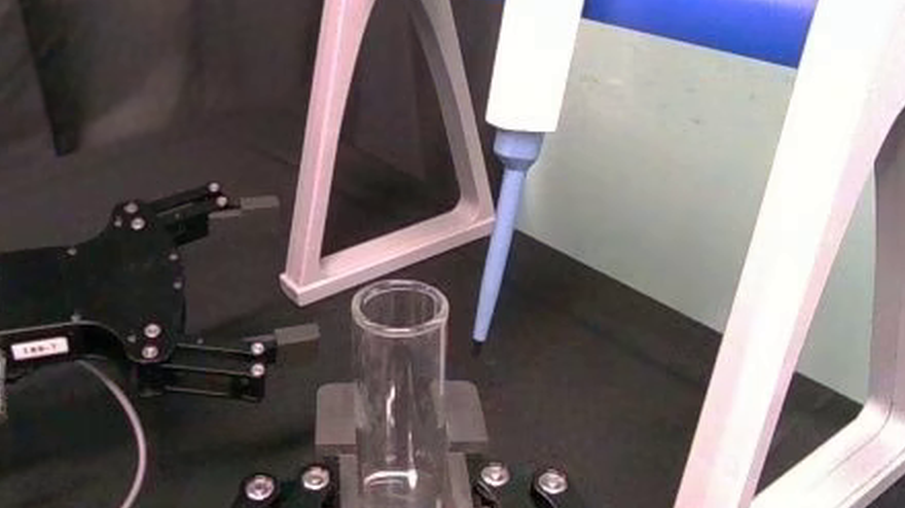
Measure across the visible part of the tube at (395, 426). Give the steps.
Actual size ≈ 1.6 cm
Edge pixels: (357, 428), (445, 425)
Size in pixels = √((445 − 357)² + (428 − 425)²) = 88 px
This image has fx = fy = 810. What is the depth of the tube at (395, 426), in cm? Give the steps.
Distance from the camera = focal length × actual size ÷ size in pixels = 810 × 1.6 ÷ 88 = 14.7 cm
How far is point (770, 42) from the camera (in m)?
0.260
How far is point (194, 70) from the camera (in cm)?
79.9
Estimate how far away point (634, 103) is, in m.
0.816
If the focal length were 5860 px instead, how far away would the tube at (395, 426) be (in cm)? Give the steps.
Distance from the camera = focal length × actual size ÷ size in pixels = 5860 × 1.6 ÷ 88 = 106.5 cm
